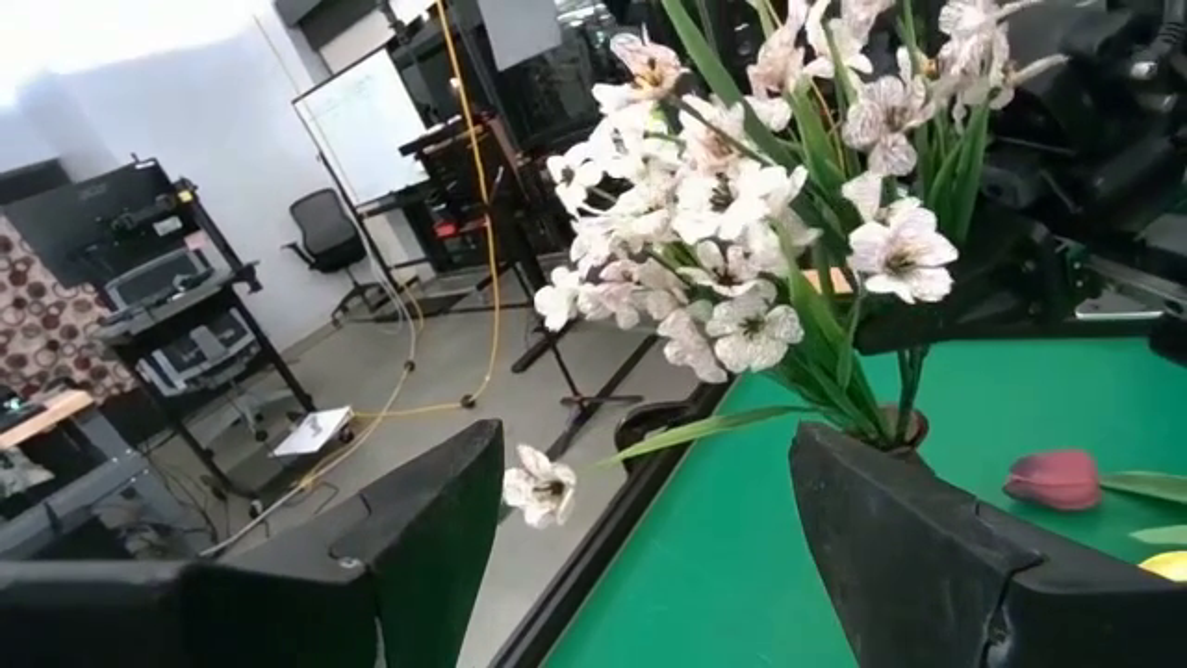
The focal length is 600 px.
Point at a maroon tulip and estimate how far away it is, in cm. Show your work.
Position in the image: (1052, 481)
Endpoints: (1052, 451), (1052, 507)
Span in the image = 507 − 451 = 56 px
True span ≈ 3.6 cm
Depth = focal length × true span ÷ span in the image = 600 × 3.6 ÷ 56 = 38.6 cm
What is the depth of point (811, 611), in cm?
36.4
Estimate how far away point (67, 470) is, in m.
2.134
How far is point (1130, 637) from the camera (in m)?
0.048
